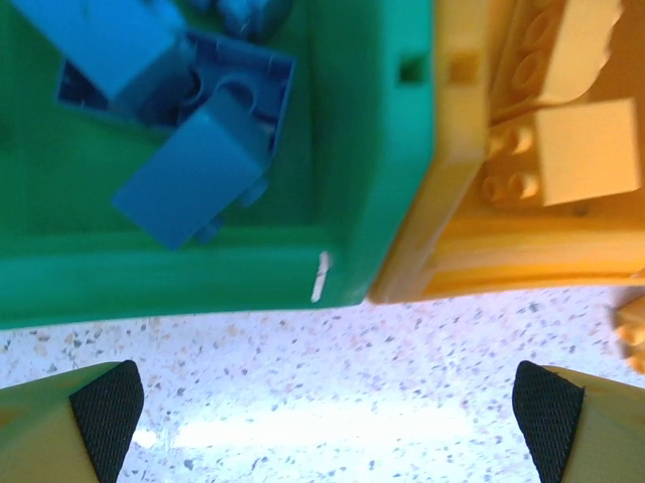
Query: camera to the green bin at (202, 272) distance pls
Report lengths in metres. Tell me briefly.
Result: 0.106m, roughly.
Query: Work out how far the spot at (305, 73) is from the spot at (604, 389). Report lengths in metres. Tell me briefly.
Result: Best guess: 0.128m.
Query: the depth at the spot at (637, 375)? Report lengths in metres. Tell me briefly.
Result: Close to 0.184m.
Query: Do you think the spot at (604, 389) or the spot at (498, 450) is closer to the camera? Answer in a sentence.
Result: It's the spot at (604, 389).
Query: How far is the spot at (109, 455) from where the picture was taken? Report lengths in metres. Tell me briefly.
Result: Approximately 0.081m.
